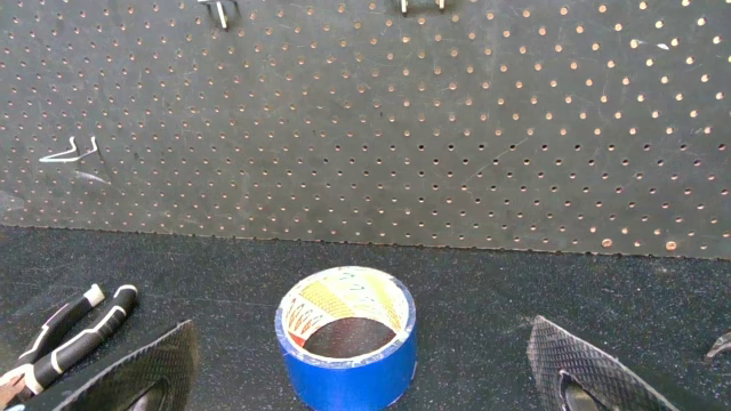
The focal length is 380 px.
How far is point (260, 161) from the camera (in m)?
0.370
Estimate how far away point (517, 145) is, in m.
0.315
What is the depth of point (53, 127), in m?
0.402
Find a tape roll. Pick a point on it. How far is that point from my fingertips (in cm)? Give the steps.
Where the fingertips would meet: at (364, 324), depth ≈ 9.9 cm
Tape roll: at (340, 381), depth ≈ 21.1 cm
Ahead = object depth − fingertip depth = 21.1 − 9.9 = 11.2 cm
Right of the fingertips ≈ -1.3 cm
Down from the fingertips ≈ 6.7 cm
Total distance = √(ahead² + right² + down²) = √(11.2² + (-1.3)² + 6.7²) = 13.1 cm
